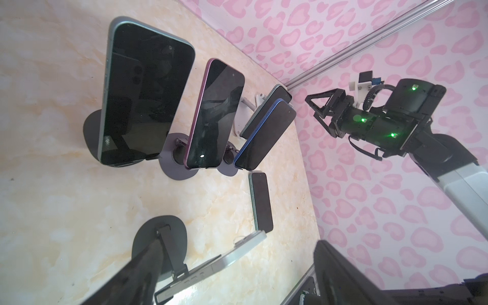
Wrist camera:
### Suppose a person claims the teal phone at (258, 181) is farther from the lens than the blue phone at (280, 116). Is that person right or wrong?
right

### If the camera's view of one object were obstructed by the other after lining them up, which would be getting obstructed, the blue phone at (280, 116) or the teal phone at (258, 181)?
the teal phone

